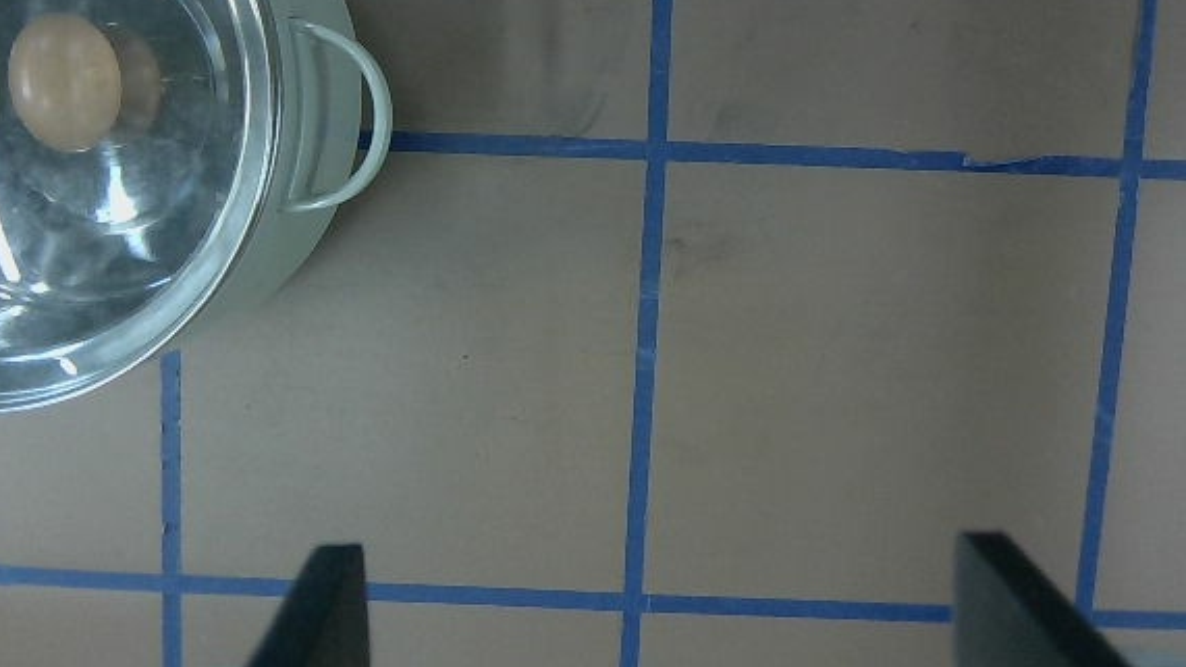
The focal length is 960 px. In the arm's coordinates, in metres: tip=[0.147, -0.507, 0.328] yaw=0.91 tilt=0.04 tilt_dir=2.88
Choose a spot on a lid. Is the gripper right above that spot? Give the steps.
Lid: at (92, 98)
Spot straight below the gripper: (616, 282)
Gap right in the image ≈ -0.219 m
Gap up in the image ≈ 0.093 m
Image right, in the arm's axes = (cos(yaw), sin(yaw)) = (cos(0.91), sin(0.91)) = (0.614, 0.790)
Image up, in the arm's axes = (-sin(yaw), cos(yaw)) = (-0.790, 0.614)
Move = gap right × image right + gap up × image up = -0.219 × (0.614, 0.790) + 0.093 × (-0.790, 0.614) = (-0.208, -0.116) m
New position = tip + move = (0.147, -0.507) + (-0.208, -0.116) = (-0.061, -0.623) m
Distance to move = √((-0.208)² + (-0.116)²) = 0.238 m
Lined up (within 0.02 m)? 0.238 ≥ 0.02, so no
